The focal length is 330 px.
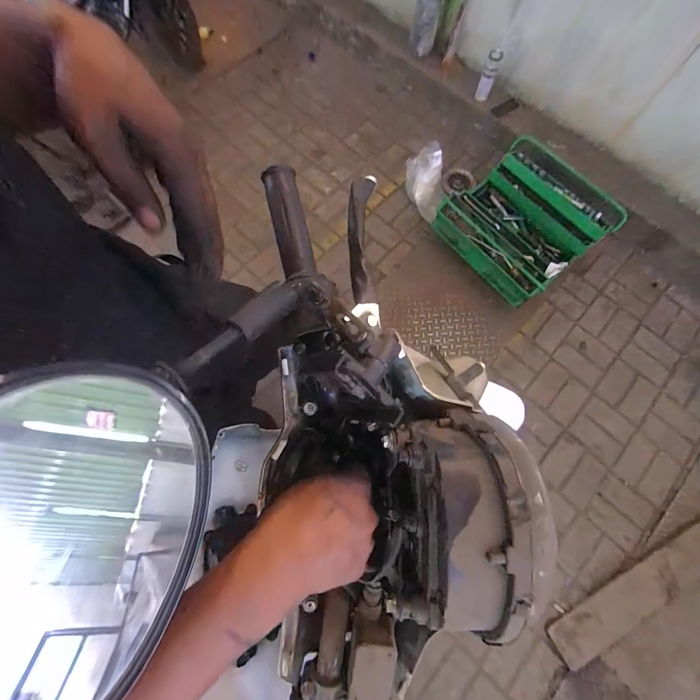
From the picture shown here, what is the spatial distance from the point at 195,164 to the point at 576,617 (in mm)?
1668

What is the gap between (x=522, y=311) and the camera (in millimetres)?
1501

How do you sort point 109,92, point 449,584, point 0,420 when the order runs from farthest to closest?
point 0,420 → point 449,584 → point 109,92

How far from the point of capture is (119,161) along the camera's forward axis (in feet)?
0.72

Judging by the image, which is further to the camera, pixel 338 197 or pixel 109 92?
pixel 338 197

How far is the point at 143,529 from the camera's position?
24.80 inches

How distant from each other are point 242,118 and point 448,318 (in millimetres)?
1618

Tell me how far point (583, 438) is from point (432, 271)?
0.96m

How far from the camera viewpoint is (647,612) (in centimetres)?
117.9

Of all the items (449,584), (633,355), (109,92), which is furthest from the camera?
(633,355)

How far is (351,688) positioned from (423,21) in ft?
8.05

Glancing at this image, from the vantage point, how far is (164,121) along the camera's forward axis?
21.7 centimetres

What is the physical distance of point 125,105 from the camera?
0.678 feet

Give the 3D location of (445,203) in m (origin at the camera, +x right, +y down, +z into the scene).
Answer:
(0.425, -0.651, 1.453)

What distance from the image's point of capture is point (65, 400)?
1.832 ft

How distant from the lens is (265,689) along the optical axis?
1.183 ft

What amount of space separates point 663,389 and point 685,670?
1.01m

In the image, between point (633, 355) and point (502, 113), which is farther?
point (502, 113)

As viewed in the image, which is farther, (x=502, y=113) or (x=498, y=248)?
(x=502, y=113)

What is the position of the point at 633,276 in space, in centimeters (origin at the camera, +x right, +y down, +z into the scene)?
(142.6, -37.0, 164.4)

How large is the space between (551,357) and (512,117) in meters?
1.29

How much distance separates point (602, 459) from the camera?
133.8cm

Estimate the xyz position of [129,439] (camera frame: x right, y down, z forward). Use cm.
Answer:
(-42.5, 17.4, 63.0)
